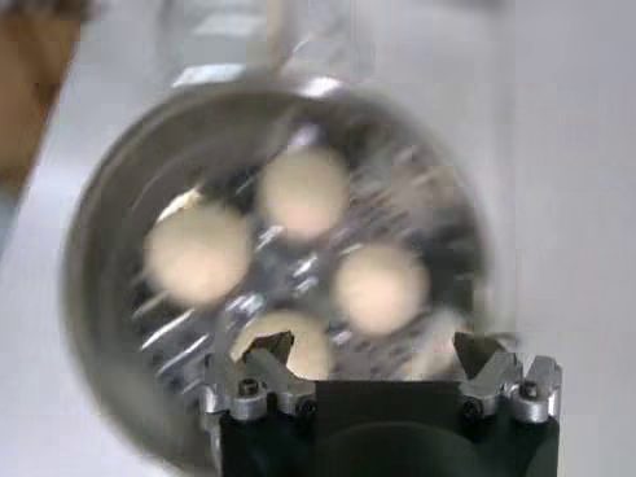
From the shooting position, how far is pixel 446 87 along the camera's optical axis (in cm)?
65.2

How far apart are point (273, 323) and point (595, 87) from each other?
0.715m

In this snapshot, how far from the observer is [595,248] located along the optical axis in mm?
603

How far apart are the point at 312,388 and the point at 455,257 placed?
0.694ft

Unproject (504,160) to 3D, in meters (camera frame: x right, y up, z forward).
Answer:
(0.282, 0.118, 0.627)

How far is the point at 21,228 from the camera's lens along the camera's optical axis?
1.591 feet

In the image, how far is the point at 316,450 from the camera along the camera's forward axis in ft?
0.420

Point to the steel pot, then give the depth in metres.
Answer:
[105,298], 0.309 metres

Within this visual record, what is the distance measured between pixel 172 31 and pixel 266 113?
31.3 centimetres

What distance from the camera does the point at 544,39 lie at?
722 millimetres

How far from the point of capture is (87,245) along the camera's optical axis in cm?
28.2

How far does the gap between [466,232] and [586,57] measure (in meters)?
0.630

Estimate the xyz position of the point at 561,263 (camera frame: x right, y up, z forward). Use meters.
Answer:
(0.348, -0.036, 0.585)

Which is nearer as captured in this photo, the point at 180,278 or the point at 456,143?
the point at 180,278

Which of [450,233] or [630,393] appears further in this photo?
[630,393]

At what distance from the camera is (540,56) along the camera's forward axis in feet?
2.310

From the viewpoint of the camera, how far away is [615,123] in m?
0.691
